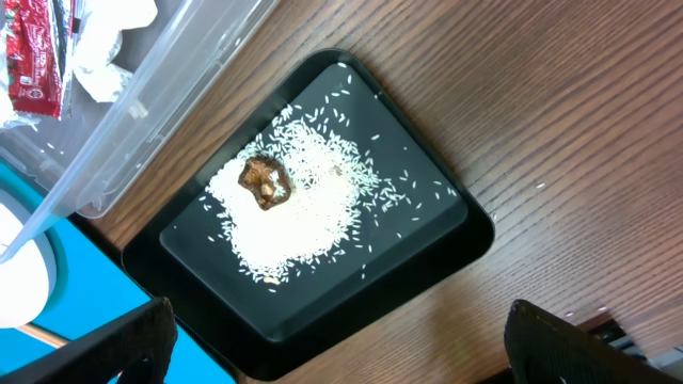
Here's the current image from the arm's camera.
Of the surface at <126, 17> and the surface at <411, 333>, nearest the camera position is the surface at <126, 17>.
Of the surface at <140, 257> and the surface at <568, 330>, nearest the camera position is the surface at <568, 330>.
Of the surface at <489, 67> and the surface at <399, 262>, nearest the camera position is the surface at <489, 67>.
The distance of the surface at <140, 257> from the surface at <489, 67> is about 13 inches.
